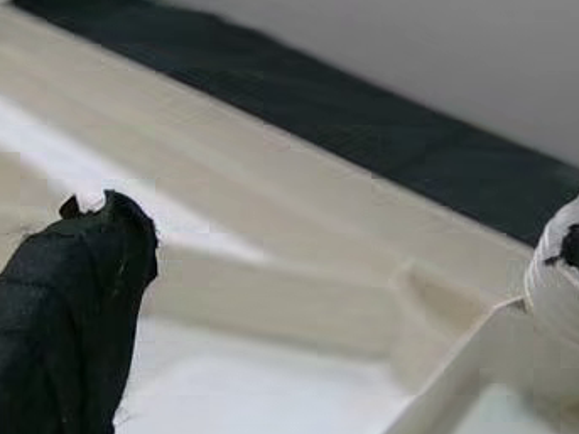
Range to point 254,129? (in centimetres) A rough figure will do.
38 cm
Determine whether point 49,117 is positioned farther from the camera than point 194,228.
yes
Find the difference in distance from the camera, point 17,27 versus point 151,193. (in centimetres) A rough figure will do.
12 cm
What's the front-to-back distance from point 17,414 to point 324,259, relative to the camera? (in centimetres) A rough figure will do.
25 cm
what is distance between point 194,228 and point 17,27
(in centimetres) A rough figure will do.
25 cm
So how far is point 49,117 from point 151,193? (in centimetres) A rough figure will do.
10 cm
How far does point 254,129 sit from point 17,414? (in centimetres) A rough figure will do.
32 cm
